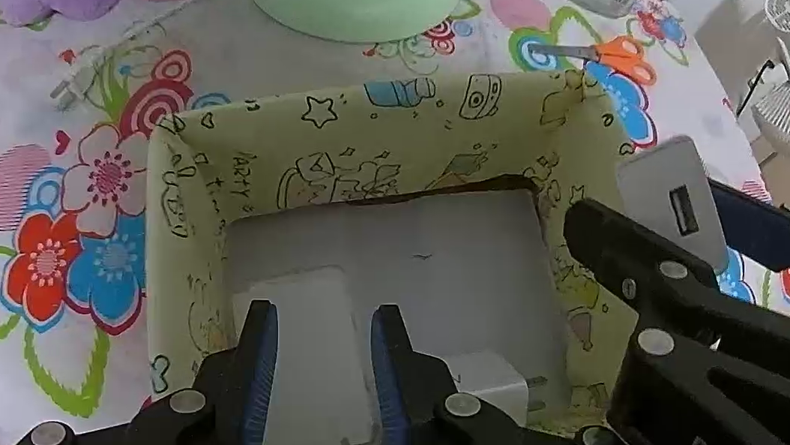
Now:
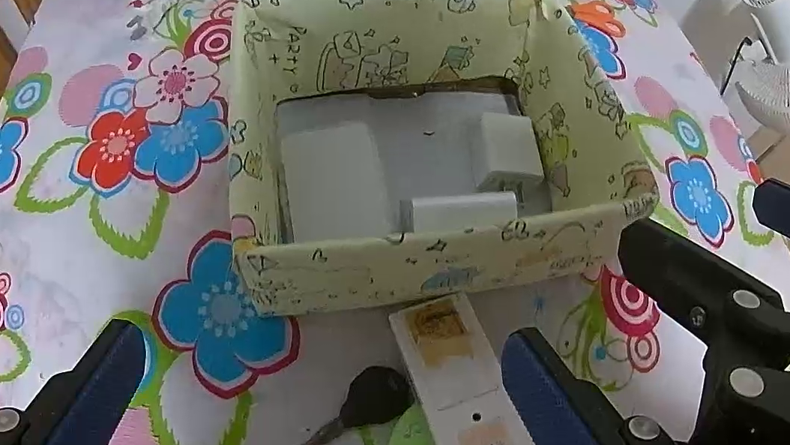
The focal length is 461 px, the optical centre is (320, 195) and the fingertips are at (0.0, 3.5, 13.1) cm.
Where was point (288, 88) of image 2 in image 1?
[240, 209]
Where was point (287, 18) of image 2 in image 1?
[229, 141]
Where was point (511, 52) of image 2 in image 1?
[535, 151]
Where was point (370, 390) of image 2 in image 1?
out of view
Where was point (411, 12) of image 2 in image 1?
[406, 122]
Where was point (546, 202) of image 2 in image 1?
[560, 345]
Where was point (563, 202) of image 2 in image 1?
[581, 357]
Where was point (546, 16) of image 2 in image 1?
[589, 117]
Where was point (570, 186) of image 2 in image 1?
[592, 342]
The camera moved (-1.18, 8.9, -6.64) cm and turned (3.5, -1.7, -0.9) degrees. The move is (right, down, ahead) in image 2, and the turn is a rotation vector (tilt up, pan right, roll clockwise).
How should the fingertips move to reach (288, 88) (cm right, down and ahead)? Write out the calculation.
In image 1: (240, 209)
Lens distortion: small
Without the rotation = (240, 209) rotated by (-3.5, 1.7, 0.9) degrees = (253, 236)
Shift in y = 236 - 88 = 148 px
Pixels from centre = 236 - 195 = 41 px
Depth = (focal length × move down - pixels from centre × move ahead) / shift = (461 × 8.9 - 41 × (-6.64)) / 148 = (4102.9 - (-272.24)) / 148 = 4375.14 / 148 = 29.6 cm
Right of the camera ≈ -2.1 cm
Down from the camera ≈ -7.0 cm
Offset = (right, down, depth) - fingertips = (-2.1, -7.0, 29.6) - (0.0, 3.5, 13.1) = (-2.1, -10.5, 16.5) cm
Is that point where the fingertips would close? no
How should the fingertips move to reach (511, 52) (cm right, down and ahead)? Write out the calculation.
In image 1: (535, 151)
Lens distortion: too large to triangulate
Depth ≈ 28.2 cm
Right of the camera ≈ 12.9 cm
Down from the camera ≈ -9.7 cm
Offset = (right, down, depth) - fingertips = (12.9, -9.7, 28.2) - (0.0, 3.5, 13.1) = (12.9, -13.2, 15.1) cm
Is that point where the fingertips would close? no
